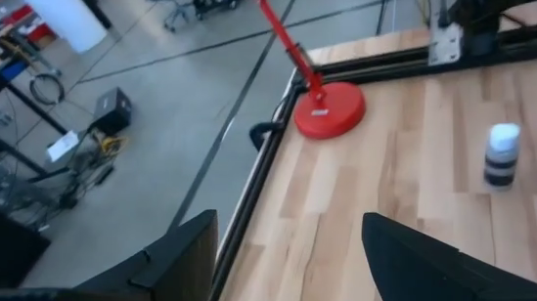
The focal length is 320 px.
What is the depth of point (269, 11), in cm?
61.0
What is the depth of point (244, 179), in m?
1.908
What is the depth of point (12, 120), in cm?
412.3
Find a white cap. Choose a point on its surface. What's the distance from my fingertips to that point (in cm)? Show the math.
Where the fingertips would meet: at (291, 224), depth ≈ 11.0 cm
White cap: at (506, 131), depth ≈ 36.2 cm
Forward = object depth - fingertip depth = 36.2 - 11.0 = 25.2 cm
Right of the fingertips ≈ 27.2 cm
Down from the fingertips ≈ -6.3 cm
Straight-line distance = √(forward² + right² + down²) = √(25.2² + 27.2² + (-6.3)²) = 37.6 cm
